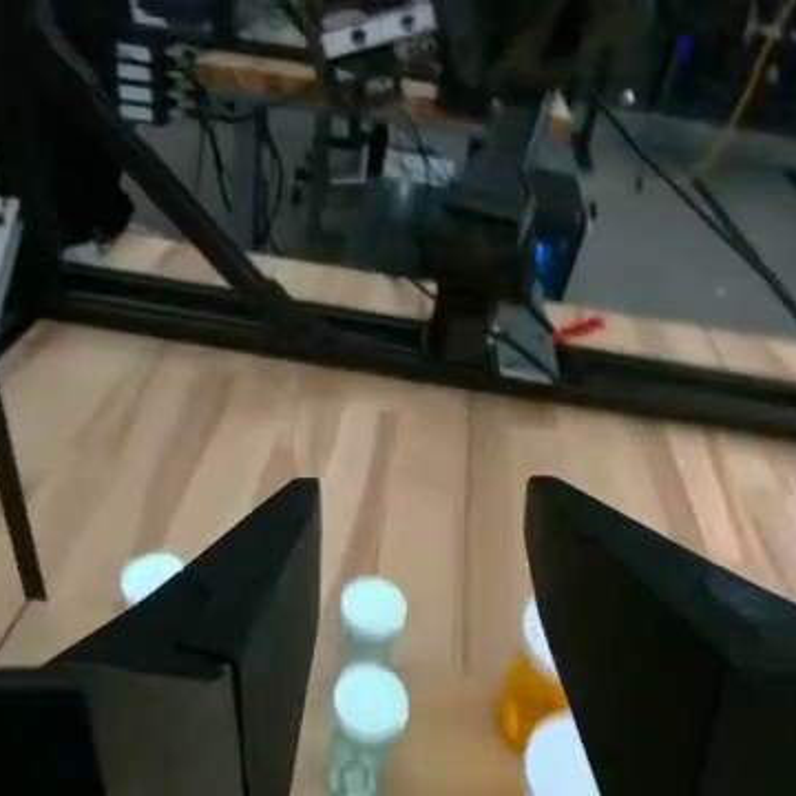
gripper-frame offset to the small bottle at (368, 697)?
left: 0.011 m, down: 0.133 m, forward: 0.103 m
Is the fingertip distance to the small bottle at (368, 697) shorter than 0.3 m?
yes
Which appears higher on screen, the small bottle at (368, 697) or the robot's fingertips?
the robot's fingertips
